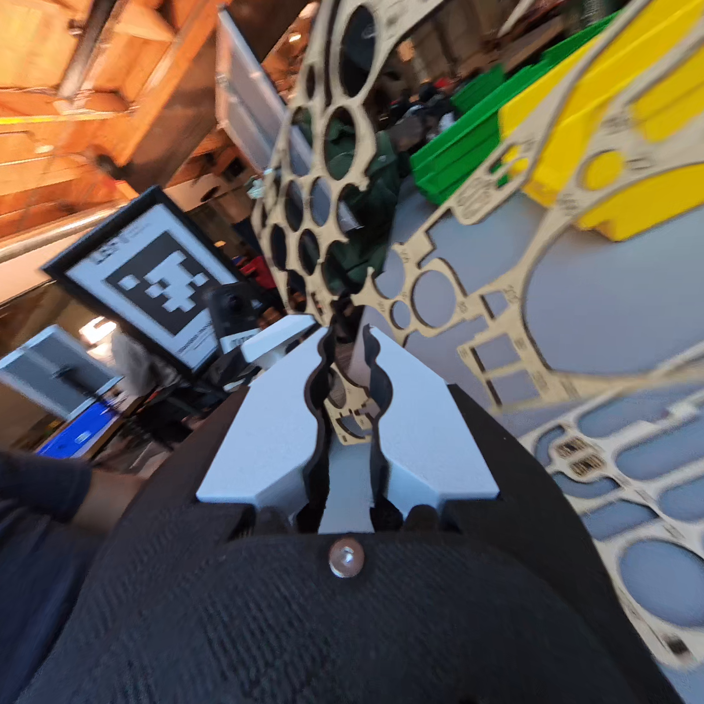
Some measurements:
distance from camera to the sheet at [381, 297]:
14.1 centimetres
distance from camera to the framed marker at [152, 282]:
57.5 centimetres
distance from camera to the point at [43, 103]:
323.2 centimetres
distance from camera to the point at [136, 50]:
376.4 centimetres
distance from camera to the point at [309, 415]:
8.3 centimetres
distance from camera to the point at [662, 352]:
15.5 centimetres
